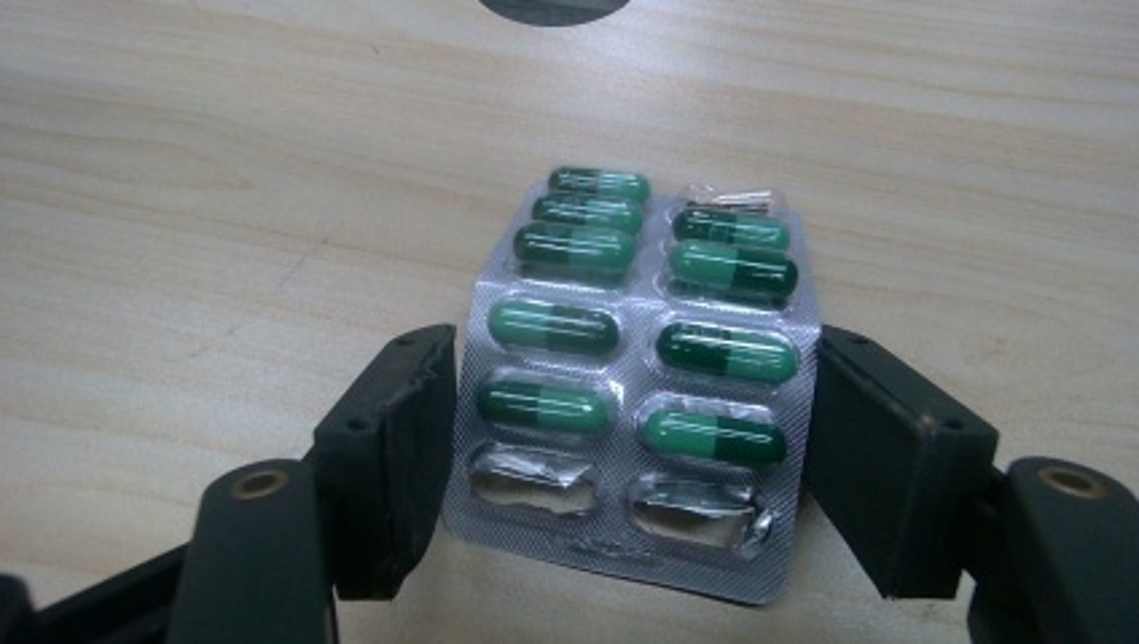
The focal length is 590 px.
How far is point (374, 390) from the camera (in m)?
0.074
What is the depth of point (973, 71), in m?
0.147
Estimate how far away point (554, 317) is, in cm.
8.5
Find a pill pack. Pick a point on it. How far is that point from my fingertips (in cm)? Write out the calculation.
Where the fingertips would meet: pixel (614, 356), depth ~ 11.2 cm
Pill pack: pixel (638, 382), depth ~ 8.4 cm
Forward = object depth - fingertip depth = 8.4 - 11.2 = -2.8 cm
Right of the fingertips ~ 0.1 cm
Down from the fingertips ~ 0.2 cm
Total distance = sqrt(forward**2 + right**2 + down**2) = sqrt((-2.8)**2 + 0.1**2 + 0.2**2) = 2.8 cm
